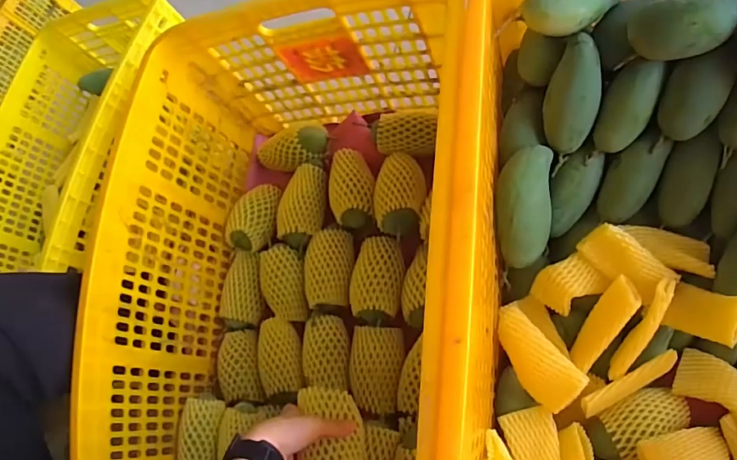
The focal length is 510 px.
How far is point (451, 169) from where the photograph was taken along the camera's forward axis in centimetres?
38.7

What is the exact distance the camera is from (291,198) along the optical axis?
2.332 ft

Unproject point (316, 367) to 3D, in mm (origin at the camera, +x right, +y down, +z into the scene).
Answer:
(-69, 175, 633)

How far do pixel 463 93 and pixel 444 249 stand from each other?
13.5 centimetres

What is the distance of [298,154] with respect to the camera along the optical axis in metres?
0.729

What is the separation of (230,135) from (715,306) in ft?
2.270

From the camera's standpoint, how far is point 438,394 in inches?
13.28

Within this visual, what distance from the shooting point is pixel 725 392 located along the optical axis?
1.386ft

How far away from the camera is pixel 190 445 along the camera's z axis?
567 mm

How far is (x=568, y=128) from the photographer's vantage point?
47.9cm

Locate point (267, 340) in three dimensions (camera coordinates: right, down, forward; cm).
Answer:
(-14.1, 14.8, 67.3)

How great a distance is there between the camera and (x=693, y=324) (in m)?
0.435

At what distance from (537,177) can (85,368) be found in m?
0.519

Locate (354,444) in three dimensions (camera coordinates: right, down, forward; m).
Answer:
(-0.018, 0.219, 0.486)

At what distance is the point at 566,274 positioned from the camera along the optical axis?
1.591 feet
